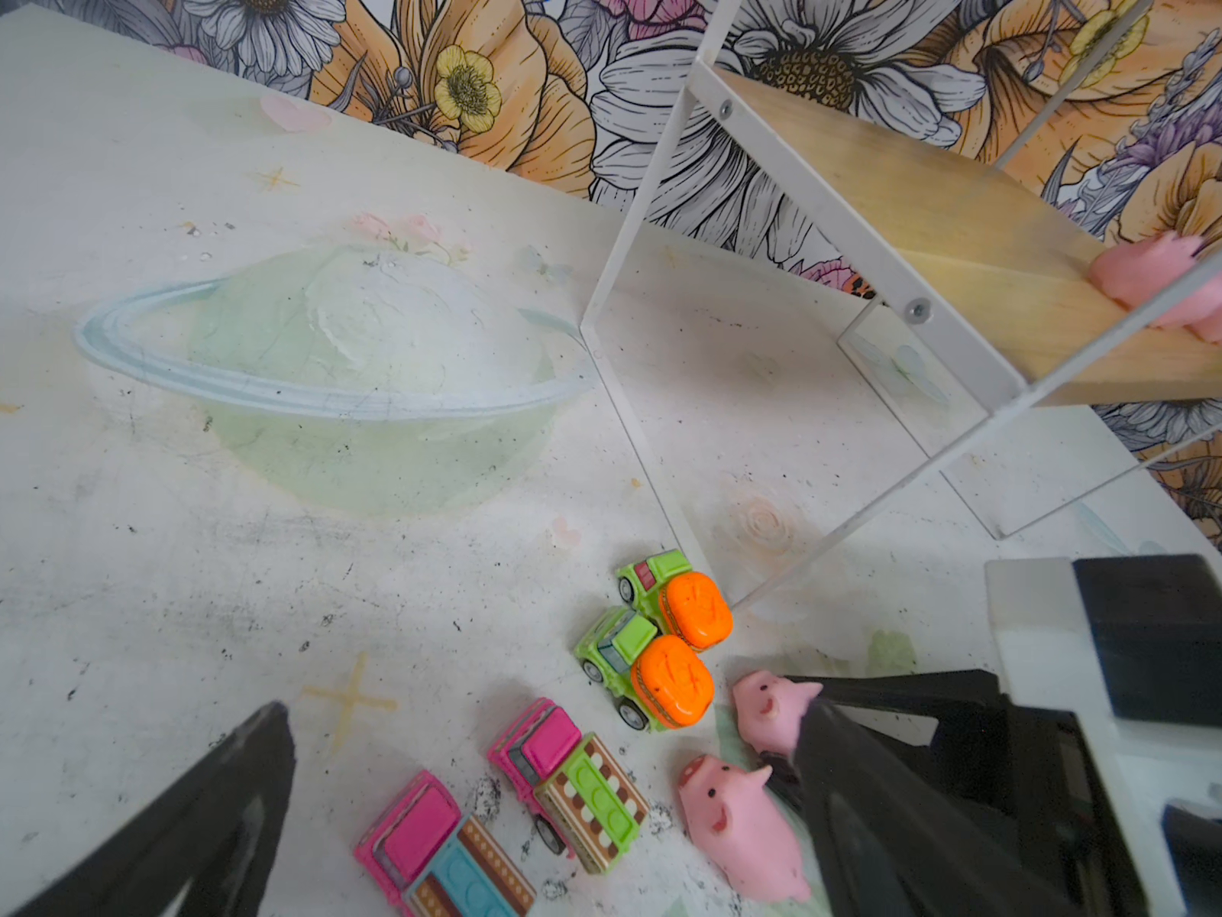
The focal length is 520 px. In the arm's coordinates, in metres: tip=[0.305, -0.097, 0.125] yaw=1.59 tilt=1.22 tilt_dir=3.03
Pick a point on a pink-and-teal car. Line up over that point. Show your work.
Pink-and-teal car: at (437, 864)
Going straight down, the gripper lands at: (451, 815)
Error right in the image ≈ -0.003 m
Error up in the image ≈ -0.011 m
Image right, in the arm's axes = (cos(yaw), sin(yaw)) = (cos(1.59), sin(1.59)) = (-0.019, 1.000)
Image up, in the arm's axes = (-sin(yaw), cos(yaw)) = (-1.000, -0.019)
Move = error right × image right + error up × image up = -0.003 × (-0.019, 1.000) + (-0.011) × (-1.000, -0.019) = (0.011, -0.003) m
New position = tip + move = (0.305, -0.097) + (0.011, -0.003) = (0.316, -0.100) m
Distance to move = √(0.011² + (-0.003)²) = 0.011 m
Lined up already (within 0.02 m)? 0.011 < 0.02, so yes
